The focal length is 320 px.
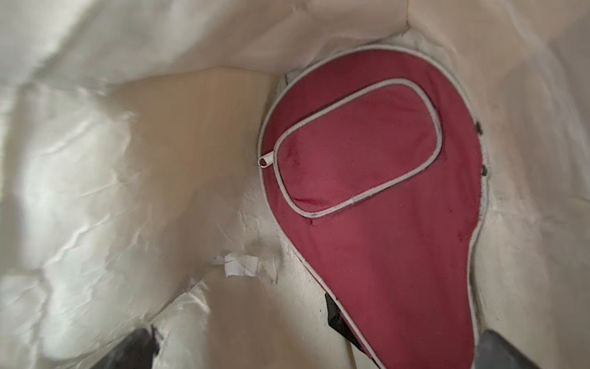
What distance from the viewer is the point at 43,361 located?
0.178 metres

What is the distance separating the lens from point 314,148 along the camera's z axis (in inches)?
11.28

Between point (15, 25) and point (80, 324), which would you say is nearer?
point (15, 25)

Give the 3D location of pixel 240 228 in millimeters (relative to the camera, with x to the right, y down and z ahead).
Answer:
(-46, 34, 287)

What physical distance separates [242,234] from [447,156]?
190mm

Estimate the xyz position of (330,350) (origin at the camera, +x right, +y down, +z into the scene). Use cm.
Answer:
(3.3, 14.0, 30.5)

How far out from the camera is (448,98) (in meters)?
0.273

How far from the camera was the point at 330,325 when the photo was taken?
0.981ft

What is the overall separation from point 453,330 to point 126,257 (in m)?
0.253

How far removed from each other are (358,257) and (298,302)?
0.071m

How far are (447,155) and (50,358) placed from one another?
29.6cm

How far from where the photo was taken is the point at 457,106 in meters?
0.273

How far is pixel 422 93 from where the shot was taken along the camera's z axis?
0.273 metres

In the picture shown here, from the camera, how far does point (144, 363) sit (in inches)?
3.82

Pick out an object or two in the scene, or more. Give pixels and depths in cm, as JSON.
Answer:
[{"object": "maroon case", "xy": [375, 217], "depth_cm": 27.9}]

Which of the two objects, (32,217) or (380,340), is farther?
(380,340)

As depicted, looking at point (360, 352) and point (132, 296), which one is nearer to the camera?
point (132, 296)

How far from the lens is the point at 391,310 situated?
282 millimetres
